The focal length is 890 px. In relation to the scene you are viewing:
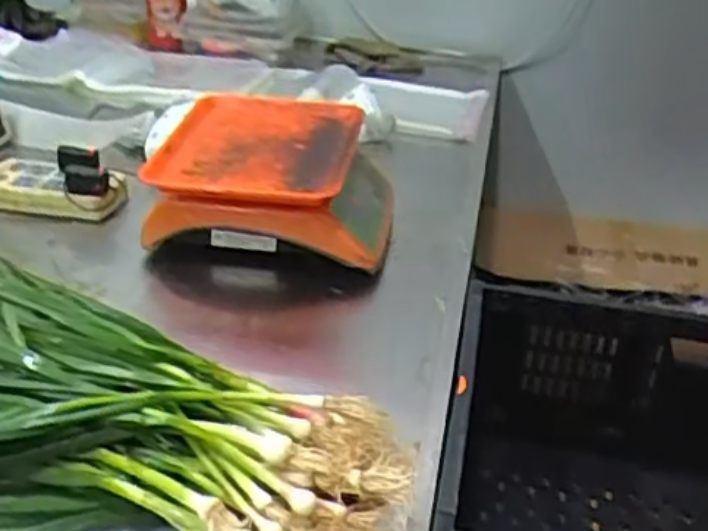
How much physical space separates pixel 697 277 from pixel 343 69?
2.787ft

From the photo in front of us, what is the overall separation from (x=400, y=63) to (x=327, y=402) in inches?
39.65

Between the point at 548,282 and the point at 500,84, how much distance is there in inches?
16.20

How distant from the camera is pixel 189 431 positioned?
0.709m

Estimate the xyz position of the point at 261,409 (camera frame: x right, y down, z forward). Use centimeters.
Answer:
(-7.8, 12.3, 75.3)

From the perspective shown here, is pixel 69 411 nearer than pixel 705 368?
Yes

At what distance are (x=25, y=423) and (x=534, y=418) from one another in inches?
23.84

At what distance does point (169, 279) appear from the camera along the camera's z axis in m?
1.056

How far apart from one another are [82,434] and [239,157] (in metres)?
0.440

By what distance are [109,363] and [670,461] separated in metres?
0.668

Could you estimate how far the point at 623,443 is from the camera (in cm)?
105.9

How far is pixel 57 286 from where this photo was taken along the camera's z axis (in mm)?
980

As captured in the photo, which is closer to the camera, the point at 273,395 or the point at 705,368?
the point at 273,395

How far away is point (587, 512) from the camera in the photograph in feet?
3.289

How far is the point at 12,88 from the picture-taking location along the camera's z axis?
1.403 metres

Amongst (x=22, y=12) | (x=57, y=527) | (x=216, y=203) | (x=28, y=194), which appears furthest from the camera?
(x=22, y=12)

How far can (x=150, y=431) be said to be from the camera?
0.712 metres

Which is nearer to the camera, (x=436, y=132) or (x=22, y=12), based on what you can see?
(x=436, y=132)

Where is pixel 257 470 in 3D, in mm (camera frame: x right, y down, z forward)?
(-77, 163, 709)

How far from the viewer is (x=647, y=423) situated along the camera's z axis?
1.047 m

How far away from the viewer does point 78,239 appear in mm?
1134

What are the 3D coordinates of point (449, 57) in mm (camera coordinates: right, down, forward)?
(164, -358, 1528)

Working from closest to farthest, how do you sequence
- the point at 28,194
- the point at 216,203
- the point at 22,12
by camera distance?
1. the point at 216,203
2. the point at 28,194
3. the point at 22,12
